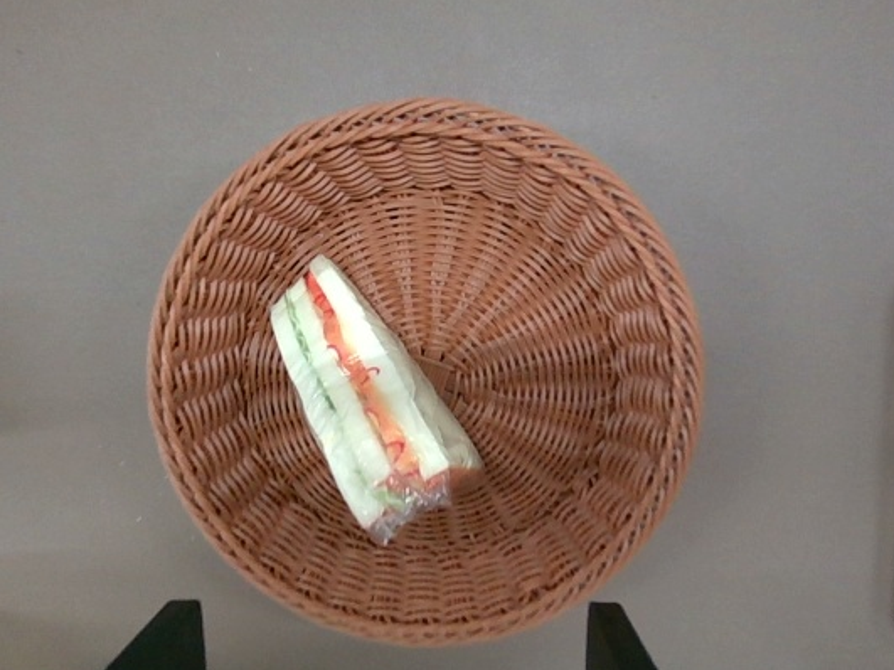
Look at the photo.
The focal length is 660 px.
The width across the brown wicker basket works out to 289 mm.
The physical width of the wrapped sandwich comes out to 56 mm.
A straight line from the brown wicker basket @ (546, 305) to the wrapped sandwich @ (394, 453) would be 141 mm long.
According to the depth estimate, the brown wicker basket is 371 mm from the camera.
